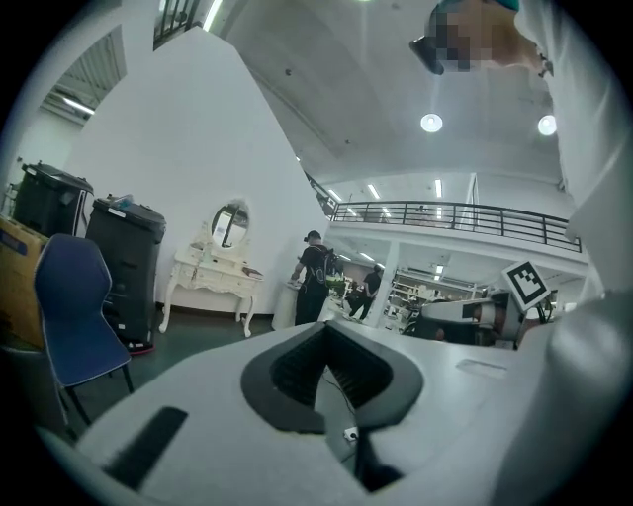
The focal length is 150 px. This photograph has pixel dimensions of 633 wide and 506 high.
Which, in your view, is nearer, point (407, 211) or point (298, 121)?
point (407, 211)

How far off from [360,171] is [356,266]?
4528mm

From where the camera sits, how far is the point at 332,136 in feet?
16.419

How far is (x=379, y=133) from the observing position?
4.205m

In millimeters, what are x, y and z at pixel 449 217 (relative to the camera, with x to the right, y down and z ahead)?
(3403, -899, 3218)

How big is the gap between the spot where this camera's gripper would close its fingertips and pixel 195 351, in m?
1.693

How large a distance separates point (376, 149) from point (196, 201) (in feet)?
19.283

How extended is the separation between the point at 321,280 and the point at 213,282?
1205mm

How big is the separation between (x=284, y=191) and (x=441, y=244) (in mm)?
3617

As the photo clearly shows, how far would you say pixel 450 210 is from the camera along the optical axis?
3.232 metres

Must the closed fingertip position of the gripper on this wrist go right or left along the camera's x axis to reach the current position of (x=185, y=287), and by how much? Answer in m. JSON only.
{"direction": "left", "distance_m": 1.276}

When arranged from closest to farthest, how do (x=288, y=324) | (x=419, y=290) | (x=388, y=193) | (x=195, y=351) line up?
(x=195, y=351)
(x=288, y=324)
(x=419, y=290)
(x=388, y=193)

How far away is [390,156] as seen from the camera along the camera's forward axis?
4780 mm

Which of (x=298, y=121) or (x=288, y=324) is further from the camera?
(x=298, y=121)

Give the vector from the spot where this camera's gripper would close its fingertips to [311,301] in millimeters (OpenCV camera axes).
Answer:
(-140, 595, 1752)

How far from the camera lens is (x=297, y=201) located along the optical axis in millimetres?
2457

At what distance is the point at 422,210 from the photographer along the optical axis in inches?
150.40

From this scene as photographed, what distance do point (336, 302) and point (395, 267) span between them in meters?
3.146

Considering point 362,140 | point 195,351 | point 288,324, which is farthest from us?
point 362,140

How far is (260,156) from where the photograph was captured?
1.838 metres

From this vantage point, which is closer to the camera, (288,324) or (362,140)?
(288,324)

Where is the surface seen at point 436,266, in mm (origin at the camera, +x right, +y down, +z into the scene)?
(4205, 539, 4671)

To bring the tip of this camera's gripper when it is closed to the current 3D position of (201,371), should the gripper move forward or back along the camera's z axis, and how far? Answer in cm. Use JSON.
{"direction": "back", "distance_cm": 6.1}

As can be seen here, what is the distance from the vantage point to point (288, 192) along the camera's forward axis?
90.45 inches

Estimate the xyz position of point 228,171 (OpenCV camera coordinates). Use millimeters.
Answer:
(-1160, -1010, 1573)

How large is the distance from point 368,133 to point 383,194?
10.280ft

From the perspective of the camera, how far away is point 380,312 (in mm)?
3687
